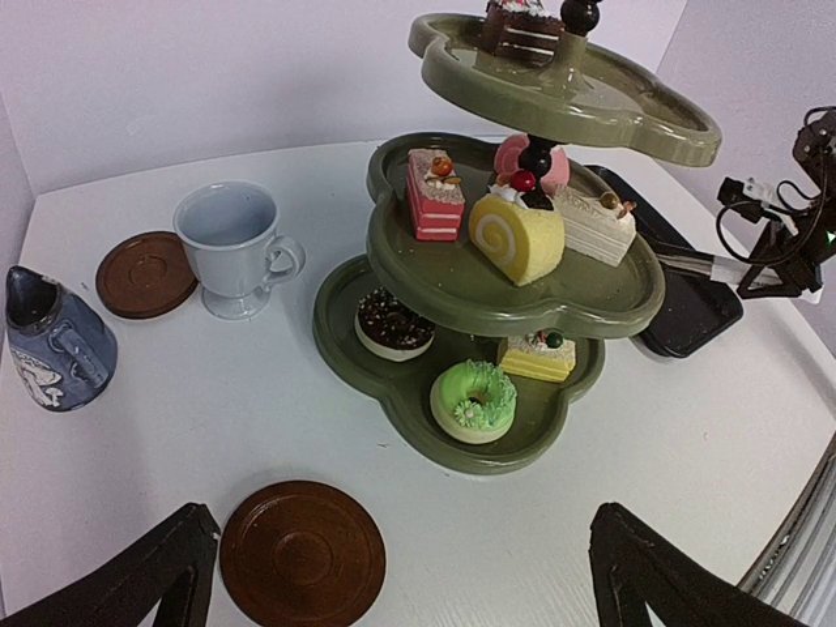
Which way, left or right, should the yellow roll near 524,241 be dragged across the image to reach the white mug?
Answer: left
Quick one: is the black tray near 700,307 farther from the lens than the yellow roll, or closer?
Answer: farther
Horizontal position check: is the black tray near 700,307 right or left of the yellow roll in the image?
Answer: right
